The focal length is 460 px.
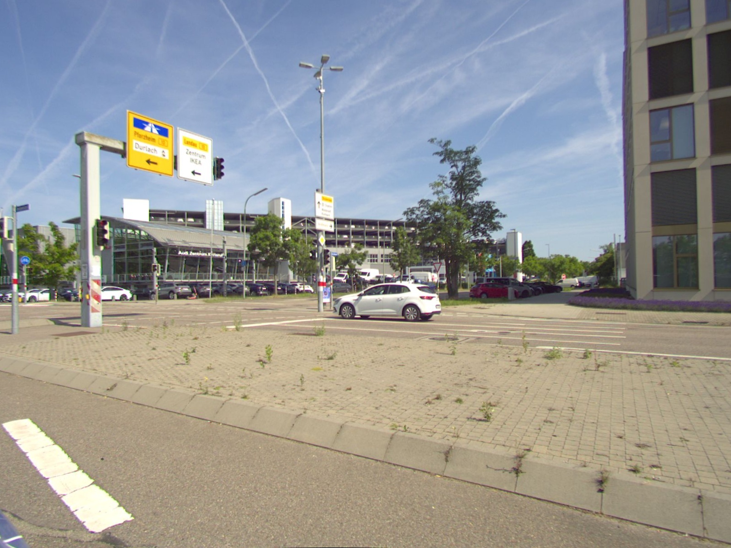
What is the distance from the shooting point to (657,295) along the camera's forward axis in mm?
26630

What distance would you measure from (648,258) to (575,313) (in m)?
7.40

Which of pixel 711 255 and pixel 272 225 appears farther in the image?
pixel 272 225

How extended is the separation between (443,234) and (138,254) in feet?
149

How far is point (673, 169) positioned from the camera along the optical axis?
2645cm

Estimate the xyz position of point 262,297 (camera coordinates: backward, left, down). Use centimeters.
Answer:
(-4285, 987, 219)

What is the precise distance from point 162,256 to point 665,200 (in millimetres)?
53234

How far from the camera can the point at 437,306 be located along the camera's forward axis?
53.9ft

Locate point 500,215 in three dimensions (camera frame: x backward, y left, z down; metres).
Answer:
(-35.71, -10.30, -4.39)

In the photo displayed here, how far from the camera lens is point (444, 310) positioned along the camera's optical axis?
645 inches

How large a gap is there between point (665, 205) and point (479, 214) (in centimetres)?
1107

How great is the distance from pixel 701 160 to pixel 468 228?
41.4 ft

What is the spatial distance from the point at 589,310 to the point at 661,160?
10127 mm

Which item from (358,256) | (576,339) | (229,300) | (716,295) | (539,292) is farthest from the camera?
(358,256)

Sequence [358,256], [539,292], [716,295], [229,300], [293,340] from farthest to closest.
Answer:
[358,256]
[539,292]
[229,300]
[716,295]
[293,340]

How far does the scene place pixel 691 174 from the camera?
85.5 ft

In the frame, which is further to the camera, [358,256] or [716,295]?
[358,256]

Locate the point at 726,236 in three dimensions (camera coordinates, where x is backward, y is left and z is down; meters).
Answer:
(-25.65, -19.26, -1.94)

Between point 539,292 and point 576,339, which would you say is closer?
point 576,339

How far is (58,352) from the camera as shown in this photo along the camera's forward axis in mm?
7789

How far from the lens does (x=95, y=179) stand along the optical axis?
13.7m

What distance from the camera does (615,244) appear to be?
80.2 m

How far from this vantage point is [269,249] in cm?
4139
